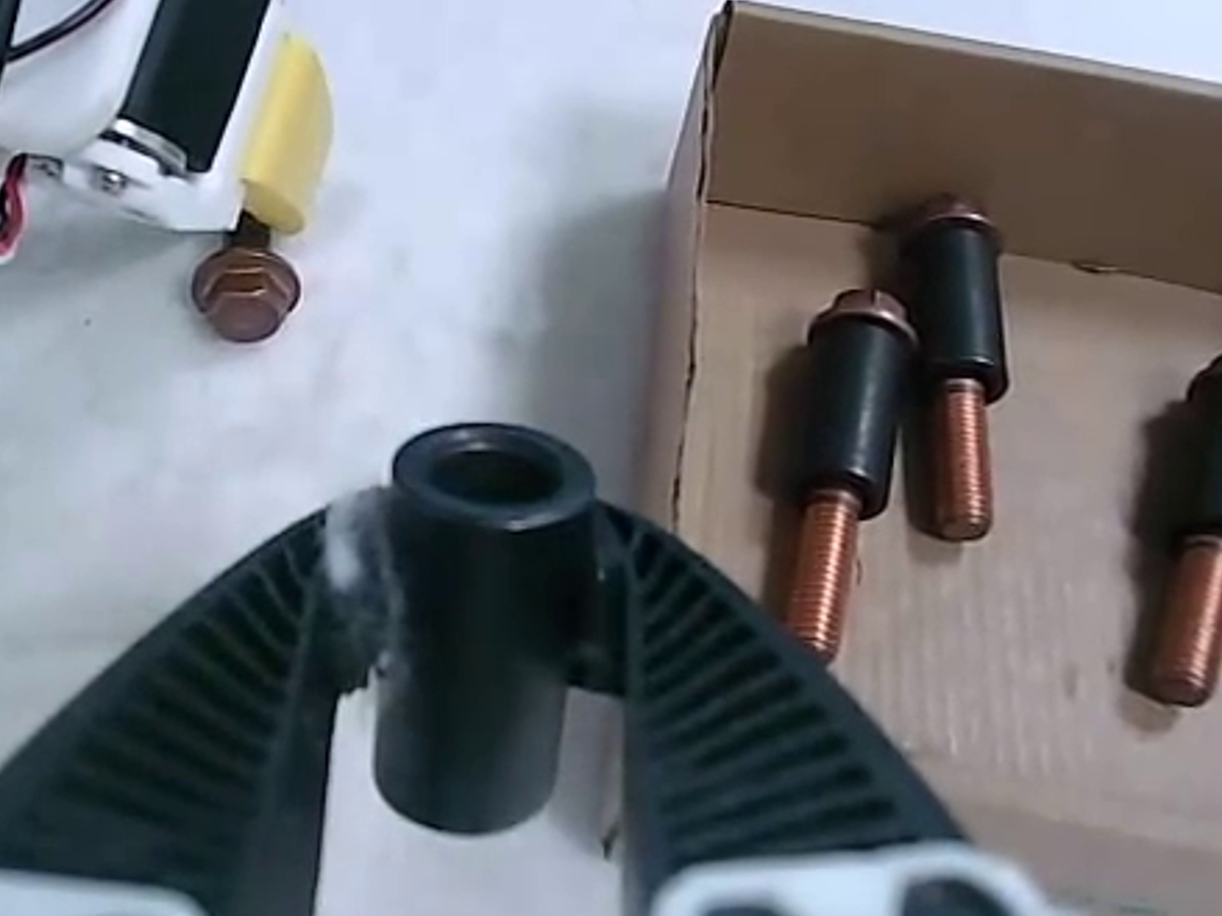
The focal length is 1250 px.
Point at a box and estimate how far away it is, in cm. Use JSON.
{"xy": [1006, 126], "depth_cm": 24.5}
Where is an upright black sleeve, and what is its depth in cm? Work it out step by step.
Location: (494, 599)
Endpoints: (479, 835), (499, 423)
Apparent span = √((499 − 479)² + (835 − 423)²) = 412 px
Real span ≈ 4.1 cm
Distance = focal length × real span ÷ apparent span = 1250 × 4.1 ÷ 412 = 12.4 cm
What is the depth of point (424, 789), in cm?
12.5
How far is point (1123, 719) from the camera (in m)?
0.213
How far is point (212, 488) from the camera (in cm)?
23.1
